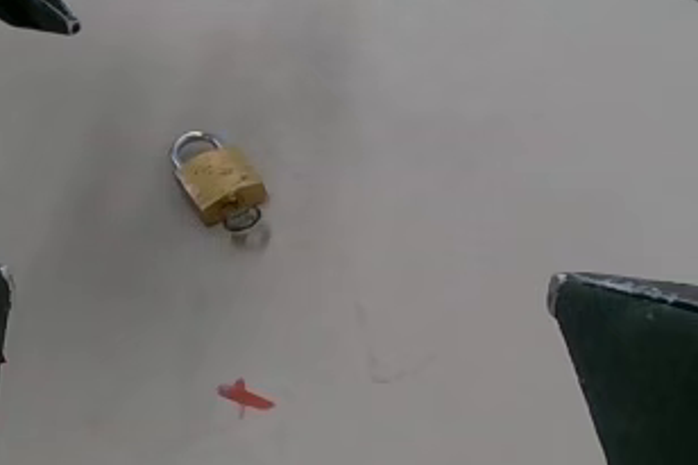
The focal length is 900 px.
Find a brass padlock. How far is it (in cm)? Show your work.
Pixel: (223, 187)
Opposite edges: (189, 199), (248, 161)
Apparent size = √((248 - 189)² + (199 - 161)²) = 70 px
True size ≈ 2.2 cm
Distance from the camera = focal length · true size / apparent size = 900 · 2.2 / 70 = 28.3 cm
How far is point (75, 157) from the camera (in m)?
0.315
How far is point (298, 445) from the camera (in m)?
0.224
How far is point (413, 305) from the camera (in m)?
0.249
